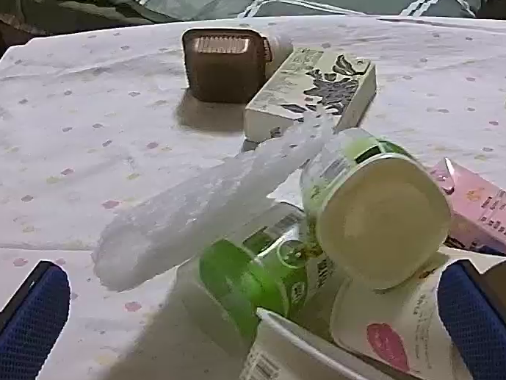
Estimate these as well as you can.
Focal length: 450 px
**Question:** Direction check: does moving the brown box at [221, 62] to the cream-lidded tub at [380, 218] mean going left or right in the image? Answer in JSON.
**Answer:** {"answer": "right"}

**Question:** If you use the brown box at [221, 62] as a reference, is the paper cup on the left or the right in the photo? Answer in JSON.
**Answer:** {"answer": "right"}

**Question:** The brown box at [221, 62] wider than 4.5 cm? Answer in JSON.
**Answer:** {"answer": true}

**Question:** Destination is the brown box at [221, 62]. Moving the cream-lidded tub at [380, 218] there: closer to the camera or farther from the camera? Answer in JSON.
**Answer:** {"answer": "farther"}

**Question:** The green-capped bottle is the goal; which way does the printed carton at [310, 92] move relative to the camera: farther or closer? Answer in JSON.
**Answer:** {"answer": "closer"}

